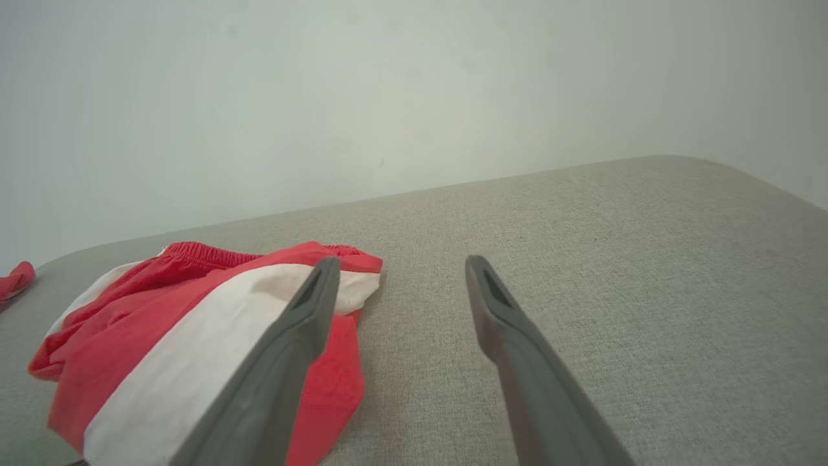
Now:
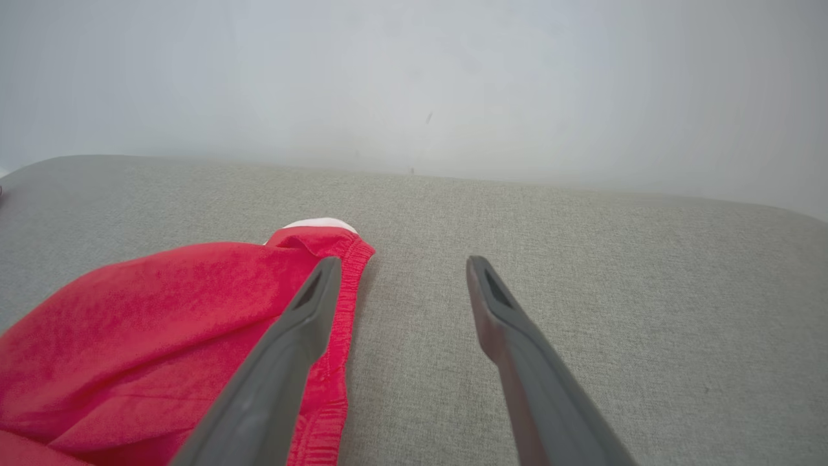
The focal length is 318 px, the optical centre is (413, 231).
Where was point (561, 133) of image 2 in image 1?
[485, 148]
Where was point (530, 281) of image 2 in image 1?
[471, 218]
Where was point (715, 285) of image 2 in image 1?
[597, 194]
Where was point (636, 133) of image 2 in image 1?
[538, 135]
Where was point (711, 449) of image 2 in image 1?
[603, 265]
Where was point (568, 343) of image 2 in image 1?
[500, 239]
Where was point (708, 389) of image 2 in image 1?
[597, 240]
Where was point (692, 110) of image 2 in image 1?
[569, 110]
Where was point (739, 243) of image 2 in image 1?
[615, 173]
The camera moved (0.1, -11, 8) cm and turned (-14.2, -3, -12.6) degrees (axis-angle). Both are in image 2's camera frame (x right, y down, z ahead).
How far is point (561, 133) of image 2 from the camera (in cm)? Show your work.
In image 1: (485, 148)
Lens distortion: small
Corrected for the turn = (485, 148) rotated by (14.2, 3, 12.6) degrees = (538, 77)
Disparity in y = 77 - 133 = -56 px
Pixels from centre = 77 - 231 = -154 px
Depth = (focal length * move down - pixels from centre * move ahead) / disparity = (318 * (-11) - (-154) * 8) / (-56) = (-3498 - (-1232)) / (-56) = -2266 / (-56) = 40.5 cm
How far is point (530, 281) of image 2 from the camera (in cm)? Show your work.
In image 1: (471, 218)
Lens distortion: small
Corrected for the turn = (471, 218) rotated by (14.2, 3, 12.6) degrees = (501, 152)
Disparity in y = 152 - 281 = -129 px
Pixels from centre = 152 - 231 = -79 px
Depth = (focal length * move down - pixels from centre * move ahead) / disparity = (318 * (-11) - (-79) * 8) / (-129) = (-3498 - (-632)) / (-129) = -2866 / (-129) = 22.2 cm
